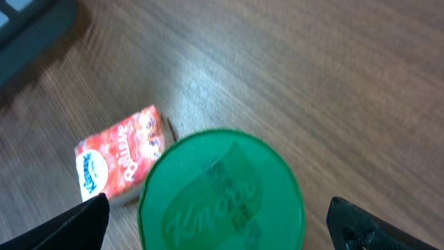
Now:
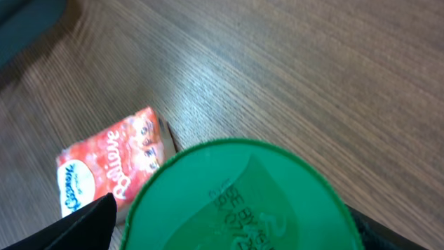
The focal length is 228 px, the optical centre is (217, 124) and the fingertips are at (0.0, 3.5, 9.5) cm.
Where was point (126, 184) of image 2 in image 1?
[134, 168]
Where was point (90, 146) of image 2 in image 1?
[103, 138]
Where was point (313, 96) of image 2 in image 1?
[292, 96]
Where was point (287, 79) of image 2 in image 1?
[271, 81]
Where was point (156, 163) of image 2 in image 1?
[159, 152]
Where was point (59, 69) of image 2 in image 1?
[72, 72]
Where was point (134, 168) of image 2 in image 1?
[140, 155]
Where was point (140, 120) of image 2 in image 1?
[145, 116]
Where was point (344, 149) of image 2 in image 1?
[317, 141]
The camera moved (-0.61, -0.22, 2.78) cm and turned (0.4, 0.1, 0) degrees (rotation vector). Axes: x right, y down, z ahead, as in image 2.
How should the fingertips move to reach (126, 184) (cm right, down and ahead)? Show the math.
Same point in image 1: (134, 168)
Lens distortion: small
Without the rotation = (134, 168) rotated by (-0.4, -0.1, 0) degrees = (133, 170)
Parallax in y = 170 - 184 = -14 px
Pixels from centre = 170 - 124 = 46 px
Depth = (focal length · move down - pixels from centre · move ahead) / parallax = (228 · (-0.22) - 46 · 2.78) / (-14) = (-50.16 - 127.88) / (-14) = -178.04 / (-14) = 12.7 cm
Right of the camera = (x - centre x) · depth / focal length = (126 - 217) · 12.7 / 228 = -5.1 cm
Down from the camera = (y - centre y) · depth / focal length = (184 - 124) · 12.7 / 228 = 3.3 cm
Offset = (right, down, depth) - fingertips = (-5.1, 3.3, 12.7) - (0.0, 3.5, 9.5) = (-5.1, -0.2, 3.2) cm
Would closing now pinch that exact spot? no
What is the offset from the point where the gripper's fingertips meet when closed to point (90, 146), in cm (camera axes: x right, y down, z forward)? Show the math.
Same point in image 1: (103, 138)
Lens distortion: small
Without the rotation = (103, 138) rotated by (-0.4, -0.1, 0) degrees = (102, 140)
Parallax in x = 102 - 90 = 12 px
Pixels from centre = 102 - 217 = -115 px
Depth = (focal length · move right - pixels from centre · move ahead) / parallax = (228 · (-0.61) - (-115) · 2.78) / 12 = (-139.08 - (-319.7)) / 12 = 180.62 / 12 = 15.1 cm
Right of the camera = (x - centre x) · depth / focal length = (90 - 217) · 15.1 / 228 = -8.4 cm
Down from the camera = (y - centre y) · depth / focal length = (146 - 124) · 15.1 / 228 = 1.5 cm
Offset = (right, down, depth) - fingertips = (-8.4, 1.5, 15.1) - (0.0, 3.5, 9.5) = (-8.4, -2.0, 5.6) cm
Would closing now pinch that exact spot? no
